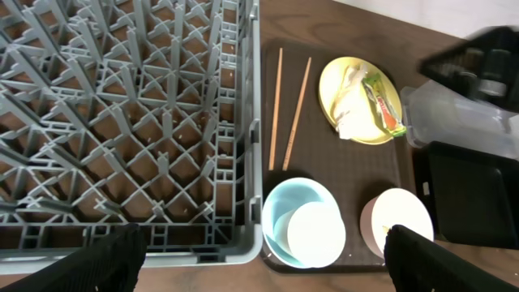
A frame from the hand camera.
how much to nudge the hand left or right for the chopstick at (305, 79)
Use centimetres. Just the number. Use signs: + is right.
8.2

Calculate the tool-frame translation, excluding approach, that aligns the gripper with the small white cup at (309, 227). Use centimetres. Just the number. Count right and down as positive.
(5.8, 15.5)

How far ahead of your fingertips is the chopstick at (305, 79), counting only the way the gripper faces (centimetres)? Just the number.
42.8

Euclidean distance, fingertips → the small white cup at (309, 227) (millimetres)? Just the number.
238

